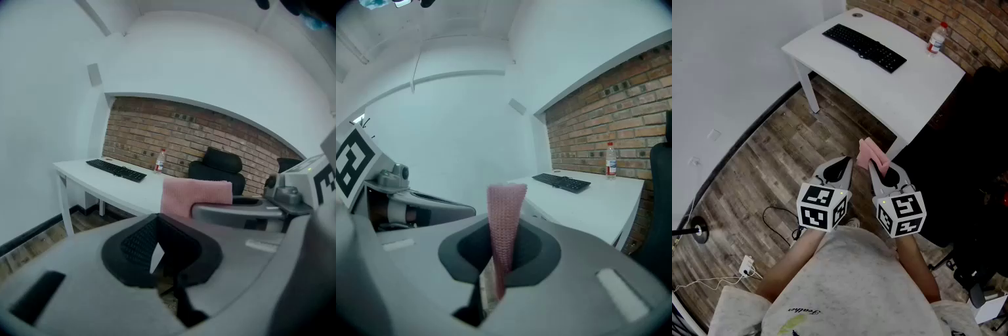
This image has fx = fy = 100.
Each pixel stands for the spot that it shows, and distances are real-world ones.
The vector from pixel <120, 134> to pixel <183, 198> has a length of 102 cm.
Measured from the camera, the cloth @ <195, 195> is 12 cm away.
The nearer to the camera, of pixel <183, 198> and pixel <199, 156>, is pixel <183, 198>.
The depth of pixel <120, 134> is 92 cm.
